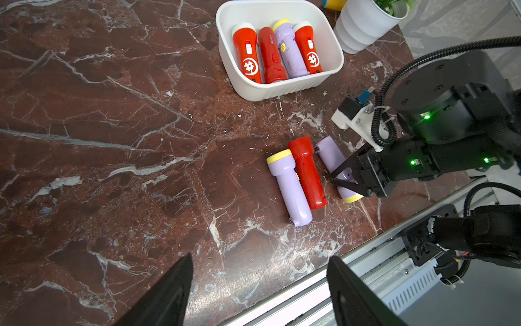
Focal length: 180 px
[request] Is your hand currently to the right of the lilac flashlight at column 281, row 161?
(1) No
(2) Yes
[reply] (1) No
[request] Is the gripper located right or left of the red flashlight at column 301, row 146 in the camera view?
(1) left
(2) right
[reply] (1) left
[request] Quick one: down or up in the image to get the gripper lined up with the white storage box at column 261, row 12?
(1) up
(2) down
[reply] (1) up
